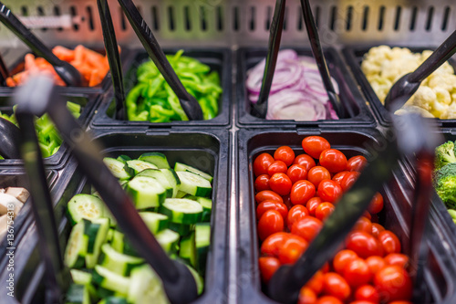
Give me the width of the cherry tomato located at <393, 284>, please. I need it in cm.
Approx. 2.7cm.

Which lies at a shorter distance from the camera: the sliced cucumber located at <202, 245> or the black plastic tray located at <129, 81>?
The sliced cucumber.

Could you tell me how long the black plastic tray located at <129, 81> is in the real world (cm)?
Approx. 18.2cm.

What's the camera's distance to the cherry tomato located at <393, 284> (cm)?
Approx. 40.1cm.

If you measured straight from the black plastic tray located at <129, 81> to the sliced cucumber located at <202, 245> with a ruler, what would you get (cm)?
Approx. 35.9cm.

